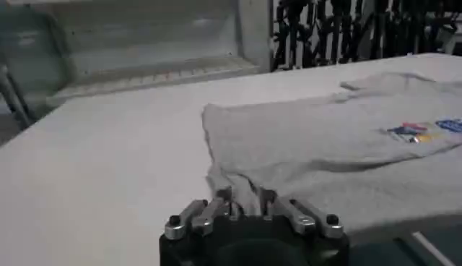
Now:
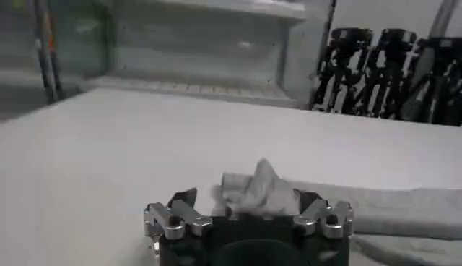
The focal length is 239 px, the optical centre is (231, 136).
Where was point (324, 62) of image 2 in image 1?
[276, 23]
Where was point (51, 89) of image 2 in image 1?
[20, 113]
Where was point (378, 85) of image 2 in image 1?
[331, 33]
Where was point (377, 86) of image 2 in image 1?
[330, 34]
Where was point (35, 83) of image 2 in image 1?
[0, 110]
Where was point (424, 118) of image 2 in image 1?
[376, 54]
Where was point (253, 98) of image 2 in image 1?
[219, 73]
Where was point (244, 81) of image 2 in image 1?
[207, 59]
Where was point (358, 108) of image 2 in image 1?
[317, 60]
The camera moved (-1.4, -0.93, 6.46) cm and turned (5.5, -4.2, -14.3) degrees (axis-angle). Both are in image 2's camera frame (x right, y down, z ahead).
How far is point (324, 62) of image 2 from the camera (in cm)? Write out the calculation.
Match in image 1: (276, 23)
Lens distortion: small
Without the rotation = (276, 23) rotated by (-5.5, 4.2, 14.3) degrees = (316, 64)
Parallax in x = 316 - 324 = -8 px, too small to triangulate
Estimated depth: about 125.7 cm
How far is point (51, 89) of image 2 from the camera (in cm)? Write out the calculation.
Match in image 1: (20, 113)
Lens distortion: small
Without the rotation = (20, 113) rotated by (-5.5, 4.2, 14.3) degrees = (60, 91)
Parallax in x = 60 - 51 = 9 px, too small to triangulate
Estimated depth: about 84.2 cm
